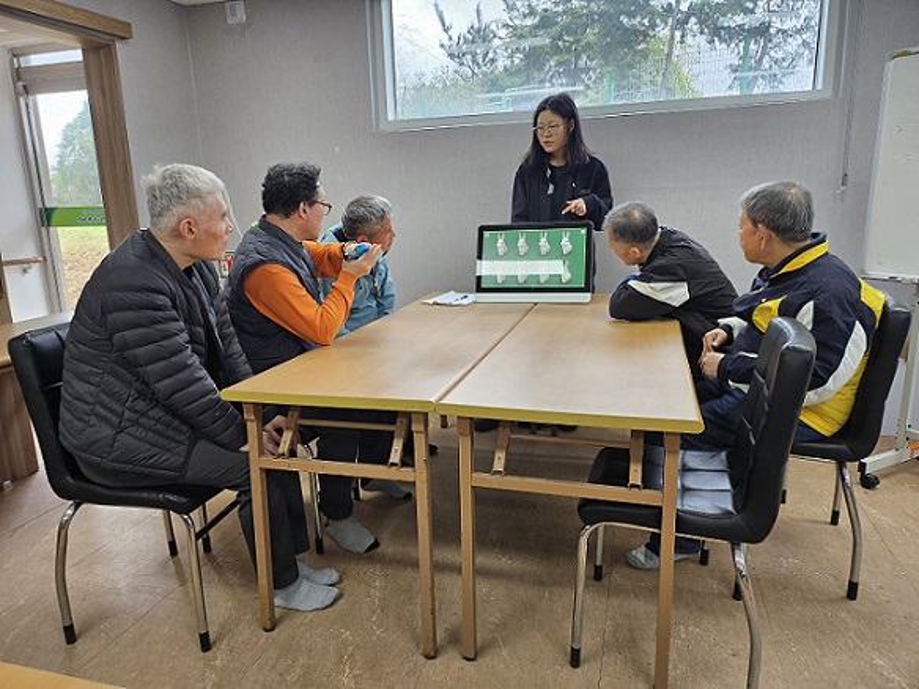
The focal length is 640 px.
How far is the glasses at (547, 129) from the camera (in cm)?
316.4
